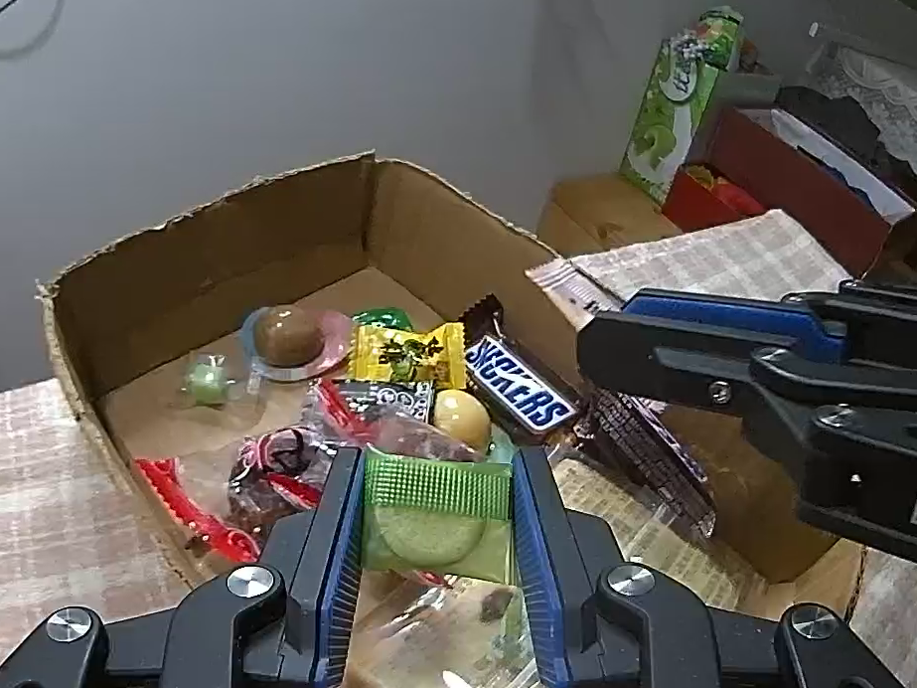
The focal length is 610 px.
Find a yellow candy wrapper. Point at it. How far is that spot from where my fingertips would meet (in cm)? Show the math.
Where the fingertips would meet: pixel (439, 467), depth ≈ 13.1 cm
Yellow candy wrapper: pixel (382, 353), depth ≈ 24.6 cm
Ahead = object depth − fingertip depth = 24.6 − 13.1 = 11.5 cm
Right of the fingertips ≈ -2.3 cm
Down from the fingertips ≈ -1.7 cm
Total distance = √(ahead² + right² + down²) = √(11.5² + (-2.3)² + (-1.7)²) = 11.9 cm
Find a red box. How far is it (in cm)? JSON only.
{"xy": [747, 147], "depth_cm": 80.0}
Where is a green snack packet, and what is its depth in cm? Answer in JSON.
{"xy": [432, 515], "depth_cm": 10.9}
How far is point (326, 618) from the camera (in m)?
0.075
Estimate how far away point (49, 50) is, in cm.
45.1
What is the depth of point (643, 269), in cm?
35.2
